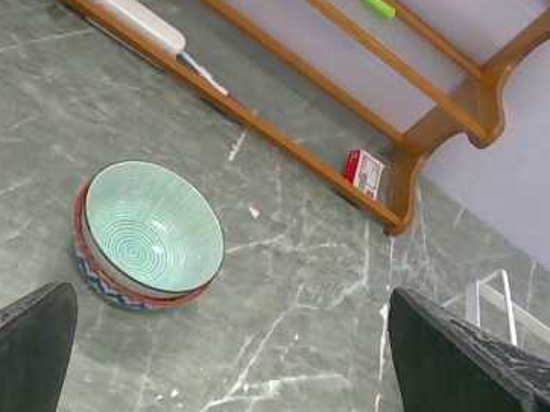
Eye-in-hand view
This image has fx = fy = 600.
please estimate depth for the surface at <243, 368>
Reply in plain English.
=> Depth: 49.1 centimeters.
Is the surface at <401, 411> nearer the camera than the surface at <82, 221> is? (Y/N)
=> N.
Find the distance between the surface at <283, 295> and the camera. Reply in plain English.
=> Maybe 56.5 centimeters.
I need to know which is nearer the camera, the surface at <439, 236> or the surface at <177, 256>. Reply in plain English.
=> That would be the surface at <177, 256>.
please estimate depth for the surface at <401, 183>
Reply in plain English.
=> Maybe 76.5 centimeters.
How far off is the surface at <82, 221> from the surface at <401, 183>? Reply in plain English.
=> 46.9 centimeters
